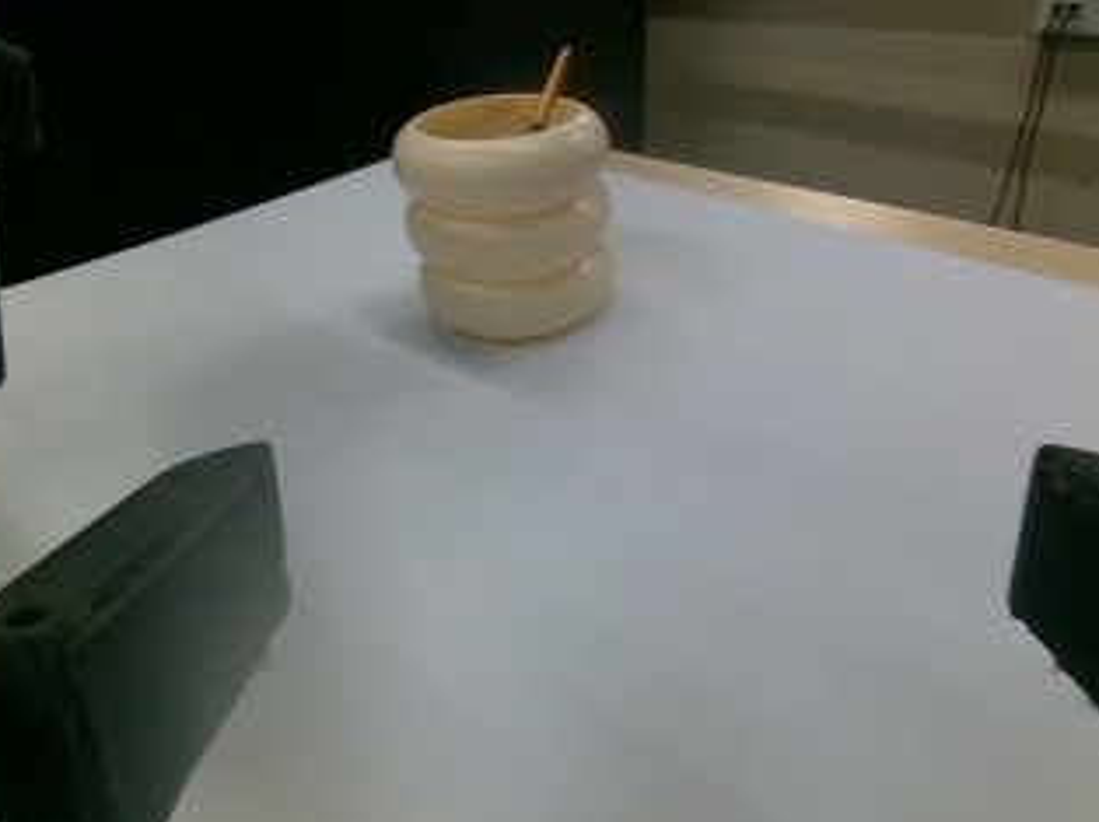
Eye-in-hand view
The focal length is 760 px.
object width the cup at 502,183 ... 9.7 cm.
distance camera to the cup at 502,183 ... 32.7 cm.
